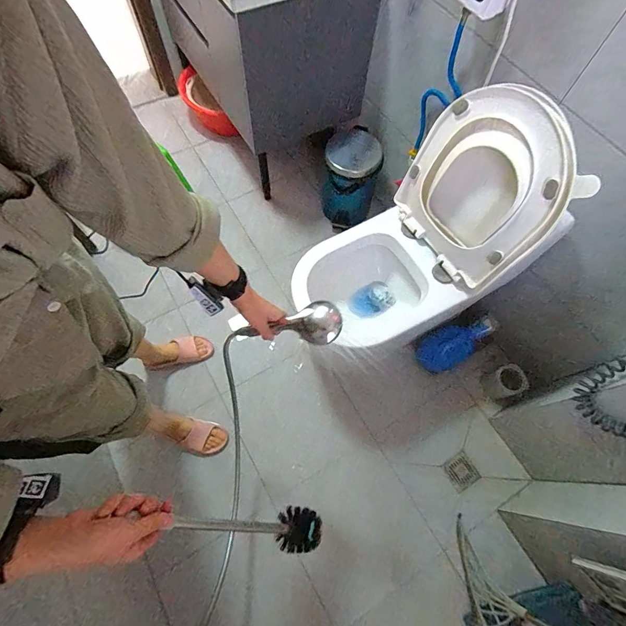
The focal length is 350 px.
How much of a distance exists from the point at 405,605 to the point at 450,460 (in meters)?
0.451

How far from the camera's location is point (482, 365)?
126.9cm

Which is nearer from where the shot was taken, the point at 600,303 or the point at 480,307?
the point at 600,303

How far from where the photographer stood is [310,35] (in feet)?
4.270

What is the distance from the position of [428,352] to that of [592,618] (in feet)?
2.541

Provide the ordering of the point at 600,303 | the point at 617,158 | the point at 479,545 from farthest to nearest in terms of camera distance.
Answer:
the point at 479,545 > the point at 600,303 > the point at 617,158

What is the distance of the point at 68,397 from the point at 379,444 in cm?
98.6

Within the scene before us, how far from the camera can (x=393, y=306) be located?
3.867ft

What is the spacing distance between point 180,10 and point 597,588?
2.240 m

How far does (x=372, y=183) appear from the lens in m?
1.454

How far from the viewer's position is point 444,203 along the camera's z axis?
94.6 cm

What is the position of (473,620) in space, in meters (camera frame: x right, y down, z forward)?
(0.469, 0.897, 1.031)

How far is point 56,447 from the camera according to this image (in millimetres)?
633

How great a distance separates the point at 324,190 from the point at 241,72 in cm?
54.2

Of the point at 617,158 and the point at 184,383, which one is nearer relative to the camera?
the point at 617,158

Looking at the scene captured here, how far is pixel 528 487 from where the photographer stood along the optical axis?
3.872 ft

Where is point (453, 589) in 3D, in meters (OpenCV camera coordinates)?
(0.424, 0.835, 1.067)

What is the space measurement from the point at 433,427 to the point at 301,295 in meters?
0.682

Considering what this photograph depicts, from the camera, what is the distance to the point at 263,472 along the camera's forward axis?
3.894 ft

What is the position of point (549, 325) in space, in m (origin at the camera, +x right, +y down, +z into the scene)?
(0.726, 0.039, 1.084)

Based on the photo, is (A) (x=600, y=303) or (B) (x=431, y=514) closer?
(A) (x=600, y=303)

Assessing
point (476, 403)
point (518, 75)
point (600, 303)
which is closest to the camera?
point (518, 75)

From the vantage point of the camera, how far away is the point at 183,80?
1.739 m
